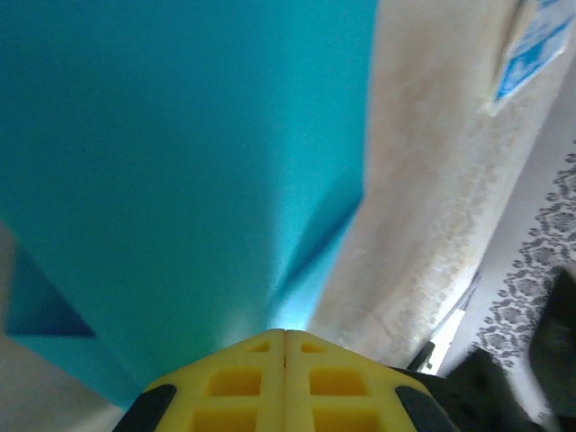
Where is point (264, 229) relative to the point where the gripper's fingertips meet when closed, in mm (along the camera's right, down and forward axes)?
(-6, -32, 4)

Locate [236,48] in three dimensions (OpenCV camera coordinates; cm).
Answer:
(-0.9, -3.3, 6.8)

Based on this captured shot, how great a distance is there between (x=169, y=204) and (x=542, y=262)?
63.9 centimetres

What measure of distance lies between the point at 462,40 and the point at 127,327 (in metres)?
0.164

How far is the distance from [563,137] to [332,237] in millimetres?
530

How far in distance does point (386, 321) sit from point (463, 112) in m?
0.143

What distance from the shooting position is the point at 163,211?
0.071m

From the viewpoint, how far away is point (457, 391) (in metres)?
0.142

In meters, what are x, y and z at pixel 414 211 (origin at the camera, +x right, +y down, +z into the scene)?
(0.072, -0.004, 0.192)

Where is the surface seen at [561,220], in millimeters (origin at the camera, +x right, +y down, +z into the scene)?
(408, 1, 512)

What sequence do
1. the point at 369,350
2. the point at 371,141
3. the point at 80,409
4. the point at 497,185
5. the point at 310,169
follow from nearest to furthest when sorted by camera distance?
the point at 80,409, the point at 310,169, the point at 371,141, the point at 369,350, the point at 497,185

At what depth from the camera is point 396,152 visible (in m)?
0.143

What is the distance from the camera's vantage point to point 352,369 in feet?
0.232

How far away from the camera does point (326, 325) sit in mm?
163

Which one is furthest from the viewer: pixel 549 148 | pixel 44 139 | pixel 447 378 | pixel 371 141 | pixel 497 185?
pixel 549 148

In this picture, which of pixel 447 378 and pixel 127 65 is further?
pixel 447 378

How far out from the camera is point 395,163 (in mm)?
147

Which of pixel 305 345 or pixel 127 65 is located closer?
pixel 127 65

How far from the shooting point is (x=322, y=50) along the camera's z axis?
0.086 meters

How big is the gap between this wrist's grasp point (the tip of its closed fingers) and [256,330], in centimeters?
2.4

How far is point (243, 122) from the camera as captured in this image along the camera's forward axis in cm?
7.7

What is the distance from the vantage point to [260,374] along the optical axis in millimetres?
70

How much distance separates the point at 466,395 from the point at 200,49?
0.149 meters

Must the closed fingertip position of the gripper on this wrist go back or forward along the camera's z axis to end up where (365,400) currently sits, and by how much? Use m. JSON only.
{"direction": "back", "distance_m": 0.034}

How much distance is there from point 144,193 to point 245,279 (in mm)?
43

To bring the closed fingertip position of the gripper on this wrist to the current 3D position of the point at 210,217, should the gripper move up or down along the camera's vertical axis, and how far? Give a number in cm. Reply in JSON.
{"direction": "up", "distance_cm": 3.5}

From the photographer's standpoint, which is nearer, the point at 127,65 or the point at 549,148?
the point at 127,65
